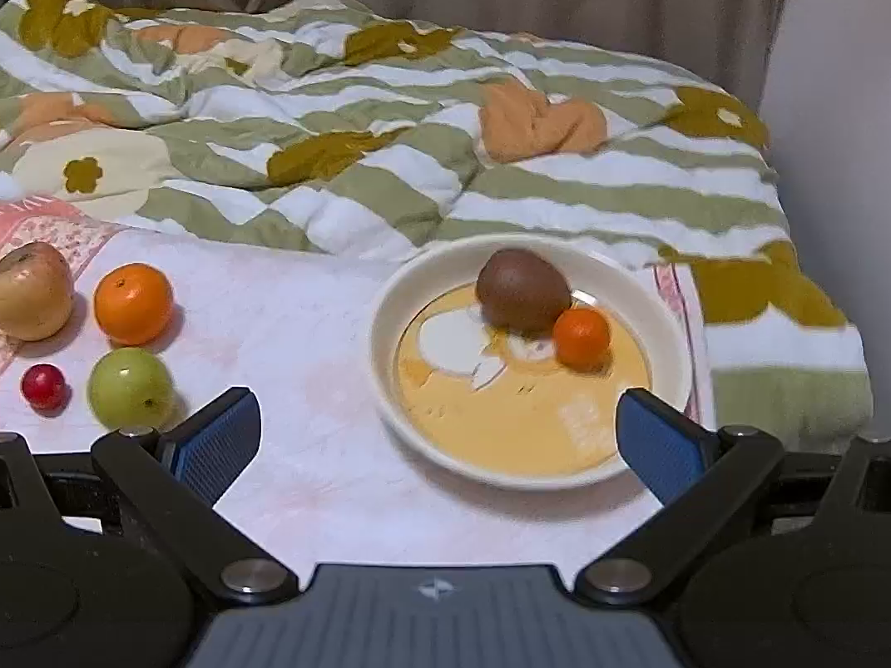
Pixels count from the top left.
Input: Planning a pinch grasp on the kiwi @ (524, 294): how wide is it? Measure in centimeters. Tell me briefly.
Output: Width-wise, the kiwi @ (524, 294) comes in at 5.8 centimeters.
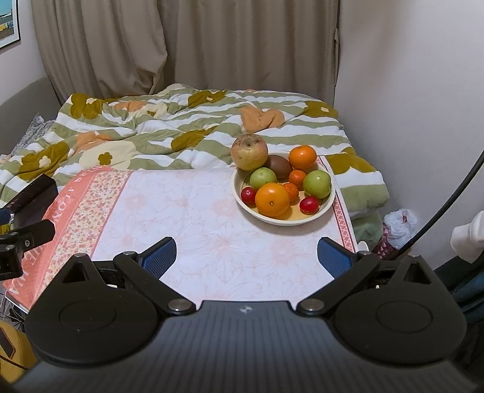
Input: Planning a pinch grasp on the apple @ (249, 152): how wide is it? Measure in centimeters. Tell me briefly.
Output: Width-wise, the apple @ (249, 152) comes in at 7.0 centimeters.
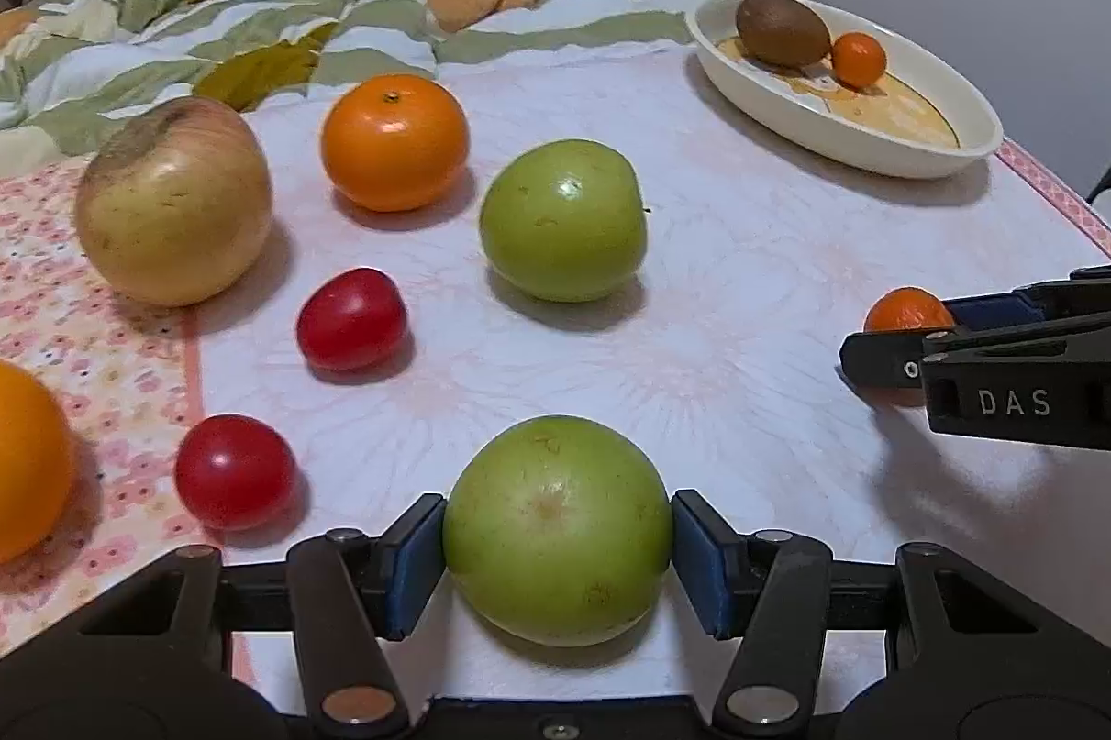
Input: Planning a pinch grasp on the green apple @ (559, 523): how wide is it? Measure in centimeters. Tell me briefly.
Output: Width-wise, the green apple @ (559, 523) comes in at 4.6 centimeters.
